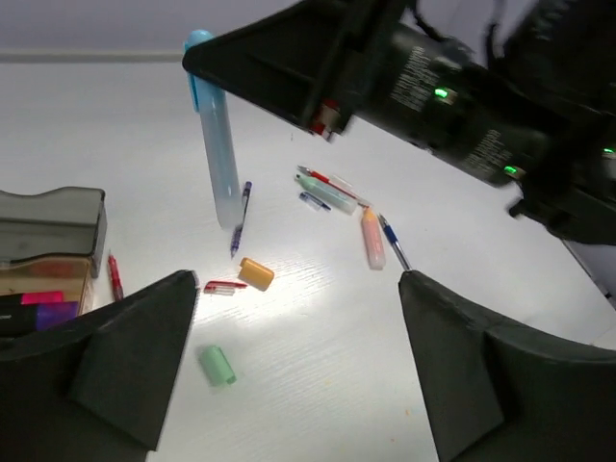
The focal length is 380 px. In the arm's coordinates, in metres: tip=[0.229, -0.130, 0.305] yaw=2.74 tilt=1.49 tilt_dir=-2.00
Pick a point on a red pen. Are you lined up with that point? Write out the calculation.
Red pen: pixel (114, 274)
Going straight down, the gripper lands at: (210, 407)
Gap right in the image ≈ -0.124 m
Gap up in the image ≈ 0.125 m
Image right, in the arm's axes = (cos(yaw), sin(yaw)) = (cos(2.74), sin(2.74)) = (-0.920, 0.391)
Image up, in the arm's axes = (-sin(yaw), cos(yaw)) = (-0.391, -0.920)
Move = gap right × image right + gap up × image up = -0.124 × (-0.920, 0.391) + 0.125 × (-0.391, -0.920) = (0.065, -0.163) m
Goal = tip + move = (0.229, -0.130) + (0.065, -0.163) = (0.294, -0.293) m
Distance to move = √(0.065² + (-0.163)²) = 0.175 m
Lined up (within 0.02 m)? 0.175 ≥ 0.02, so no
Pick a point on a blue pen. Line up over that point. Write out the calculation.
Blue pen: pixel (208, 98)
Going straight down, the gripper lands at: (210, 407)
Gap right in the image ≈ -0.050 m
Gap up in the image ≈ 0.120 m
Image right, in the arm's axes = (cos(yaw), sin(yaw)) = (cos(2.74), sin(2.74)) = (-0.920, 0.391)
Image up, in the arm's axes = (-sin(yaw), cos(yaw)) = (-0.391, -0.920)
Move = gap right × image right + gap up × image up = -0.050 × (-0.920, 0.391) + 0.120 × (-0.391, -0.920) = (-0.001, -0.130) m
Goal = tip + move = (0.229, -0.130) + (-0.001, -0.130) = (0.228, -0.260) m
Distance to move = √((-0.001)² + (-0.130)²) = 0.130 m
Lined up before moving (within 0.02 m)? 0.130 ≥ 0.02, so no
